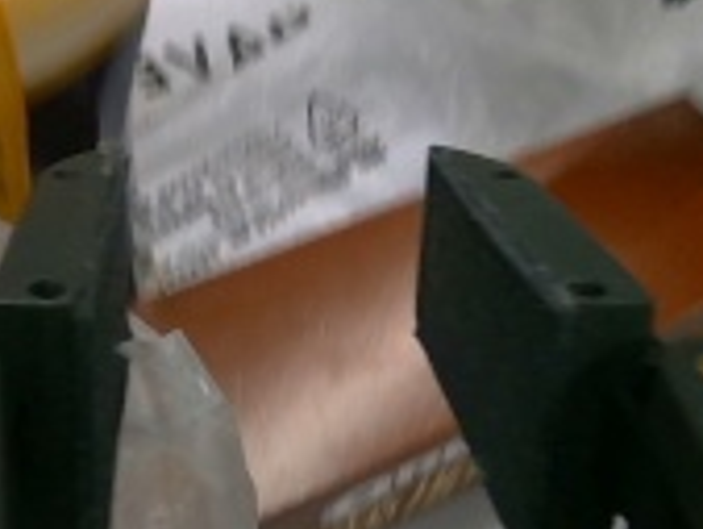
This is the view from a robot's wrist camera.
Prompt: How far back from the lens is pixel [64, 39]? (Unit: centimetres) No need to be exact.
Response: About 12 centimetres.

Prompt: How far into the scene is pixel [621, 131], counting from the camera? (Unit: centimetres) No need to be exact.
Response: About 22 centimetres.

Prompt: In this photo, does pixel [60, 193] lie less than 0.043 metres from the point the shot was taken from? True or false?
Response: False.

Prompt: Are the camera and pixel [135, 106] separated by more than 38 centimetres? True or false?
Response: False.

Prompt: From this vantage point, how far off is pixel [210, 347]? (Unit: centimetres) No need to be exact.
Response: About 17 centimetres.

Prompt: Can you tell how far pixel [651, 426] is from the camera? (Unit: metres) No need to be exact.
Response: About 0.07 metres.

